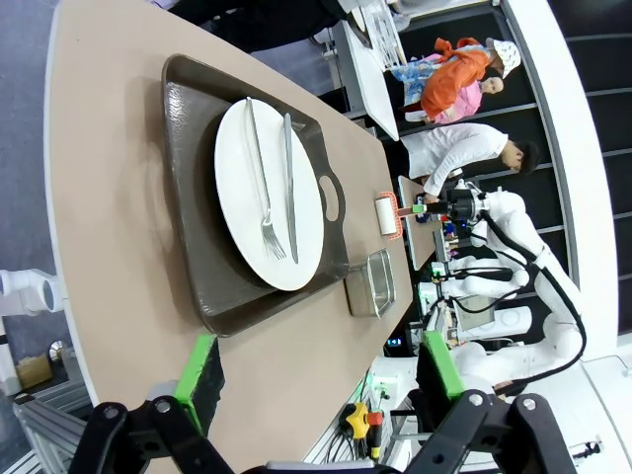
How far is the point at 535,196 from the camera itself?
3865mm

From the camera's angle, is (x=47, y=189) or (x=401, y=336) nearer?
(x=47, y=189)

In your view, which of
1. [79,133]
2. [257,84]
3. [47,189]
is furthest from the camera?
[257,84]

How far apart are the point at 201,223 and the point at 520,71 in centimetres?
453.4

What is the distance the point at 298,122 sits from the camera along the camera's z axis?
57.4 centimetres

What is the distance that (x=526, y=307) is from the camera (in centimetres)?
414.6

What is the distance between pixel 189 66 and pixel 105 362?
29.2 centimetres

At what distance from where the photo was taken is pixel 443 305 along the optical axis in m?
2.517

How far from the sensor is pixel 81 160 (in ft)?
0.769

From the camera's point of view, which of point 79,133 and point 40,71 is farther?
point 40,71

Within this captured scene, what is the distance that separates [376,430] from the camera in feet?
3.292

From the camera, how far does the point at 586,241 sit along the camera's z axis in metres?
3.476

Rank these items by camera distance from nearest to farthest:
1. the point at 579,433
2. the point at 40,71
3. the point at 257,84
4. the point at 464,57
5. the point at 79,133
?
the point at 79,133
the point at 257,84
the point at 40,71
the point at 464,57
the point at 579,433

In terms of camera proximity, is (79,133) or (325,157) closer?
(79,133)

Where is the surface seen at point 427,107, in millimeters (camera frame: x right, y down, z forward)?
(703, -850, 2071)

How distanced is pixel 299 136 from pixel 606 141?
4.430 meters

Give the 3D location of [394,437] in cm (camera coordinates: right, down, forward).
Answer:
(32.2, 79.4, 128.6)

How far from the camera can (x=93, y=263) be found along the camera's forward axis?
0.236 meters

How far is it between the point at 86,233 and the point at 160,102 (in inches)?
6.40

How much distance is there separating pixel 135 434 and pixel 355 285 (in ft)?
1.972

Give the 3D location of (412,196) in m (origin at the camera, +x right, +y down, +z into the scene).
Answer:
(0.690, -0.330, 2.473)

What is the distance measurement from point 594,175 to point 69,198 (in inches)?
185.47

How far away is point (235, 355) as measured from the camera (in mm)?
369
